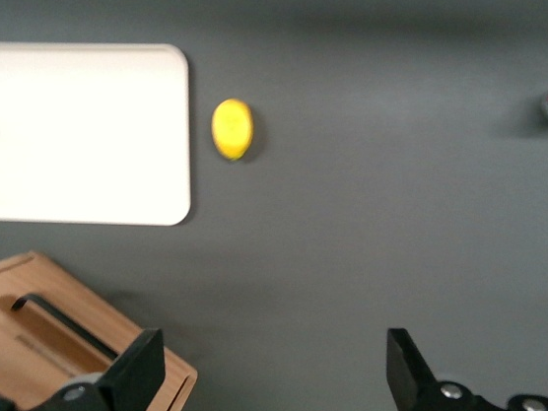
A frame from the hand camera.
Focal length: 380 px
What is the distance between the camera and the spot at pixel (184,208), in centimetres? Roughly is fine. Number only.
60

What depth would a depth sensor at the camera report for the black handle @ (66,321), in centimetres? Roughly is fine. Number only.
51

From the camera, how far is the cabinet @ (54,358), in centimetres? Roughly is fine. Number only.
49

